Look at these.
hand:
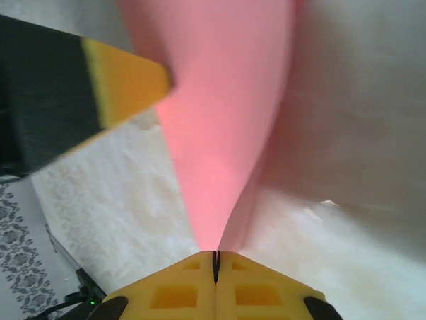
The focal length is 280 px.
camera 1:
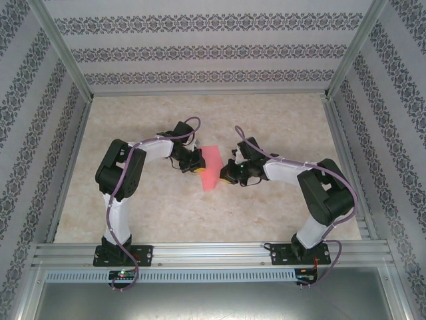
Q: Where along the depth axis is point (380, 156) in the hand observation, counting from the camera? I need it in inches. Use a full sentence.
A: The camera sees point (380, 156) in the hand observation at a depth of 3.2 in.
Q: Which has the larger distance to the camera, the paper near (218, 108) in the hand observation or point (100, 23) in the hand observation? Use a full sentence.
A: When the paper near (218, 108) in the hand observation and point (100, 23) in the hand observation are compared by camera distance, the farther is point (100, 23) in the hand observation.
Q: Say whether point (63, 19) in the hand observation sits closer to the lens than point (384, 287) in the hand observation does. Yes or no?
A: No.
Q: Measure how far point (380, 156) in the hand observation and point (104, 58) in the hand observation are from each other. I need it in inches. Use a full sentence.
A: Between point (380, 156) in the hand observation and point (104, 58) in the hand observation, the distance is 4.0 in.
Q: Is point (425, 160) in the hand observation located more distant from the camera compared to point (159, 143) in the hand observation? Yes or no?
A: No.
